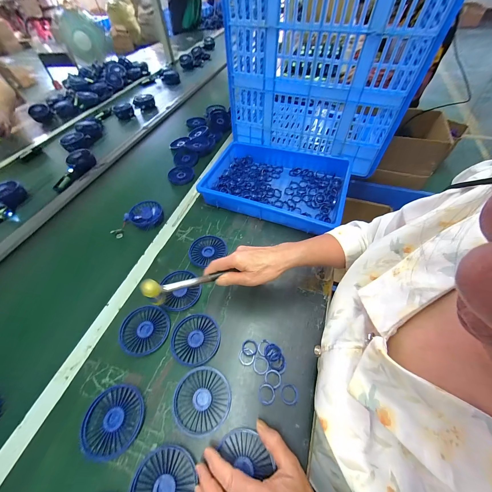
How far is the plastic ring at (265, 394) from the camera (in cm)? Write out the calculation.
Endpoints: (266, 383), (266, 405)
True span ~ 3.6 cm
Span in the image = 405 - 383 = 22 px
Focal length ~ 220 px
Depth = focal length * true span / span in the image = 220 * 3.6 / 22 = 36.0 cm
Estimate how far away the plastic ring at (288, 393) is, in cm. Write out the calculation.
Endpoints: (289, 383), (289, 405)
True span ~ 3.5 cm
Span in the image = 405 - 383 = 22 px
Depth = focal length * true span / span in the image = 220 * 3.5 / 22 = 35.0 cm
